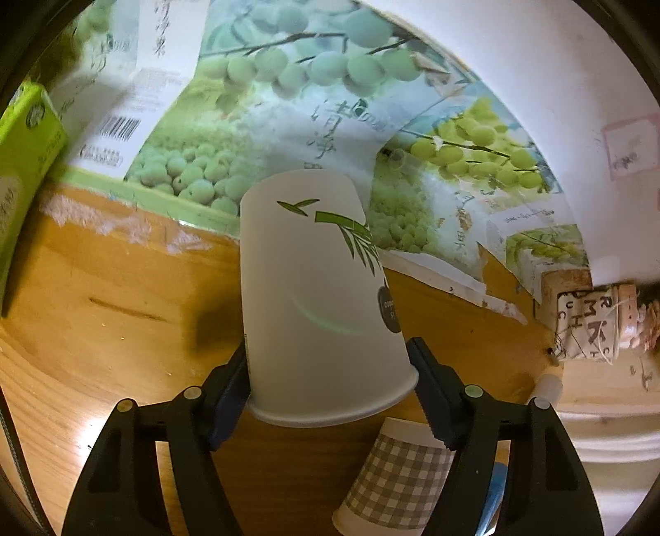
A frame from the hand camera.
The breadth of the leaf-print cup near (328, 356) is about 5.4 cm.
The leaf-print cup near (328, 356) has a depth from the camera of 7.6 cm.
